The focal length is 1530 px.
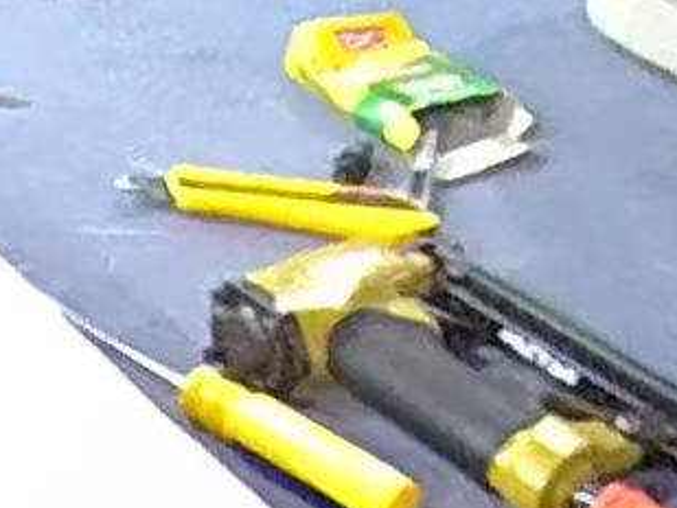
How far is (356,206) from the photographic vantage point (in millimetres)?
787

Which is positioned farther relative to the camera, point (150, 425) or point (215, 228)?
point (215, 228)

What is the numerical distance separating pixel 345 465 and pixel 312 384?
6.2 cm

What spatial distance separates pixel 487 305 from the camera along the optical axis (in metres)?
0.705

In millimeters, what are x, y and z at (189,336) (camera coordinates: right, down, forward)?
(-67, 37, 685)

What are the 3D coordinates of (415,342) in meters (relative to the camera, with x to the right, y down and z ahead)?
(0.033, 0.038, 0.659)

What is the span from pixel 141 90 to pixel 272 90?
7.7cm

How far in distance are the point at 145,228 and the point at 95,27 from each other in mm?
250

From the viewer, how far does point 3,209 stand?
75.9 cm

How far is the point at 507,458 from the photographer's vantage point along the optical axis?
0.605 meters

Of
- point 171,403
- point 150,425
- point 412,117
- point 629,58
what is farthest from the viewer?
point 629,58

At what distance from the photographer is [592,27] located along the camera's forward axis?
1018 mm

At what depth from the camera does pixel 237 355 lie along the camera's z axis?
0.655 m

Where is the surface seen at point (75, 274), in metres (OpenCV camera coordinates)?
(-0.124, 0.010, 0.723)

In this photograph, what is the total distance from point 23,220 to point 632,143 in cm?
34.8

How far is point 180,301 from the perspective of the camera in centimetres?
70.7

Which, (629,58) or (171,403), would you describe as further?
(629,58)

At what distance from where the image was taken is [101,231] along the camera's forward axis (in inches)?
29.64

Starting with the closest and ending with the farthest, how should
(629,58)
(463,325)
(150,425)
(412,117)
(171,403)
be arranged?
(150,425), (171,403), (463,325), (412,117), (629,58)

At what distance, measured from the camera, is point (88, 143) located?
832mm

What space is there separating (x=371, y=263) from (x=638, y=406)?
13.1 centimetres

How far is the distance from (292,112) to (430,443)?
0.305m

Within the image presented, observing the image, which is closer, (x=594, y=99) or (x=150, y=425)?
(x=150, y=425)
